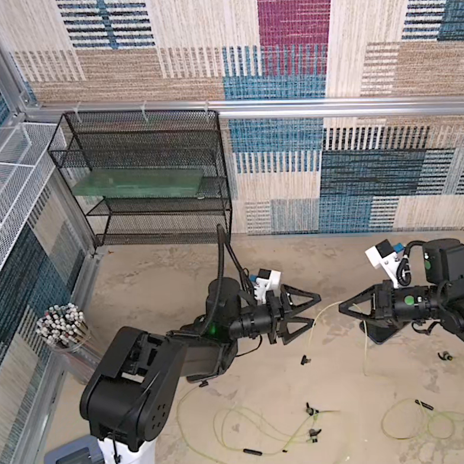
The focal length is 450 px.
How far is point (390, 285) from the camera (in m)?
0.72
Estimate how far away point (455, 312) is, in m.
0.65
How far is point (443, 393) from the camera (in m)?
0.95
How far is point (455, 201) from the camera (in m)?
1.20
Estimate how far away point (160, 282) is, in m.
1.15
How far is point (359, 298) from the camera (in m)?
0.78
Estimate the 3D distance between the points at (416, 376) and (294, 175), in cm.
56.3
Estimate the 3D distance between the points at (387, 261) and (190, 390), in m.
0.50
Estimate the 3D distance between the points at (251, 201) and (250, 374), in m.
0.47
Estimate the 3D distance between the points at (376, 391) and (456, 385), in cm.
17.6
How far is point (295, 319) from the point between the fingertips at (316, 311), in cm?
5.7
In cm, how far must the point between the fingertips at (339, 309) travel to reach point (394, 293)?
10.4
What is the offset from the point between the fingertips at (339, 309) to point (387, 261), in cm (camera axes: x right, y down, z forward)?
8.1, -8.3, -1.7
